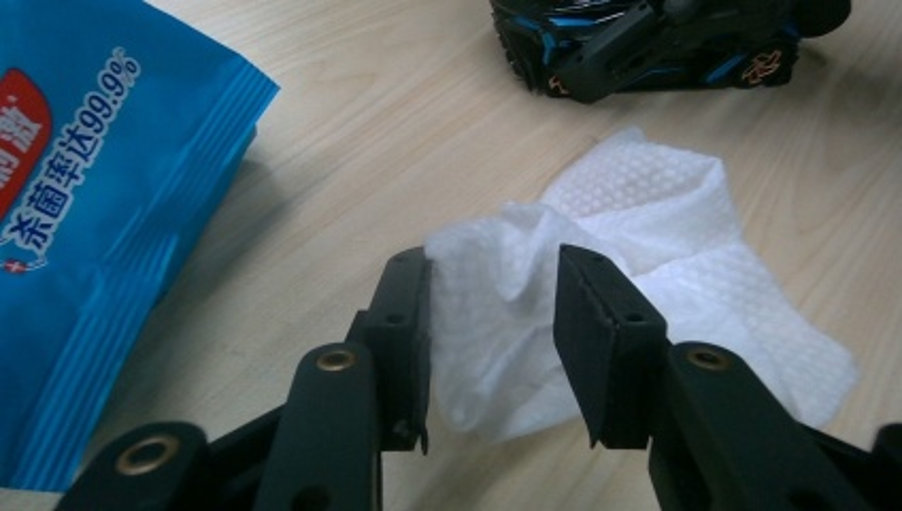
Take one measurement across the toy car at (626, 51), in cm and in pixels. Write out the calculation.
True span ≈ 12.8 cm
Opposite edges: (507, 51), (796, 51)
Span in pixels = 796 - 507 = 289 px
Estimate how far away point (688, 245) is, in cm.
14.1
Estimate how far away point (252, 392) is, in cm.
12.2
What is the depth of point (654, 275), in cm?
13.6
